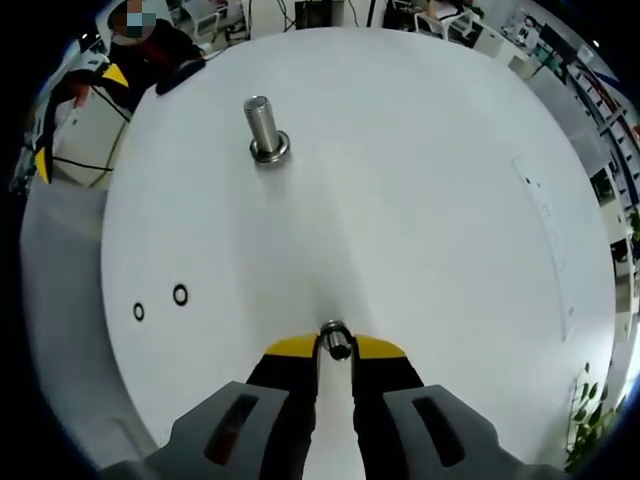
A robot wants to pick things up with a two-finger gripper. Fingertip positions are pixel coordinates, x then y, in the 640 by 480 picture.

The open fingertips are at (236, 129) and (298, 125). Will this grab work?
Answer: Yes

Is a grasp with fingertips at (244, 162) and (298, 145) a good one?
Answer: No

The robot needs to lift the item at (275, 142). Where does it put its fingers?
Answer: [[240, 140], [289, 123]]

